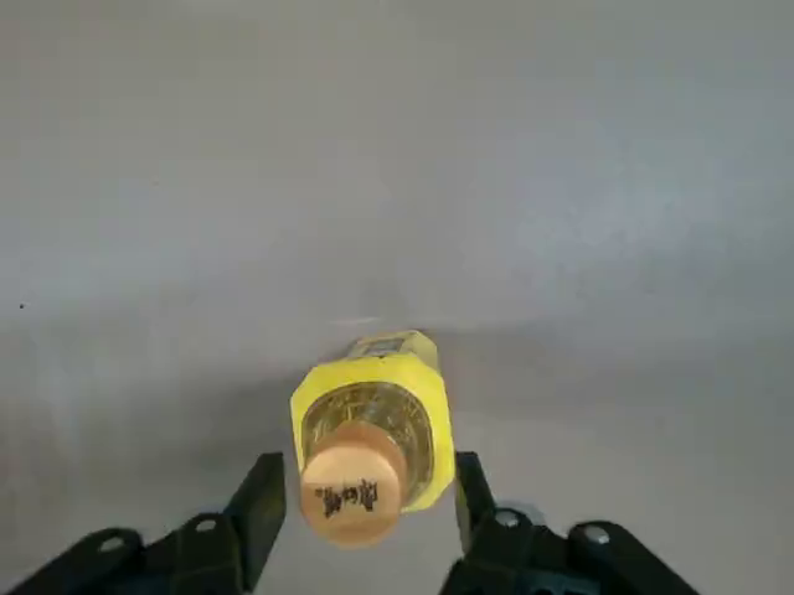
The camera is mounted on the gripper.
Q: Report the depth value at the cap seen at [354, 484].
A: 5 inches or so.
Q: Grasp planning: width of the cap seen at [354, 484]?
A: The cap seen at [354, 484]: about 1 inch.
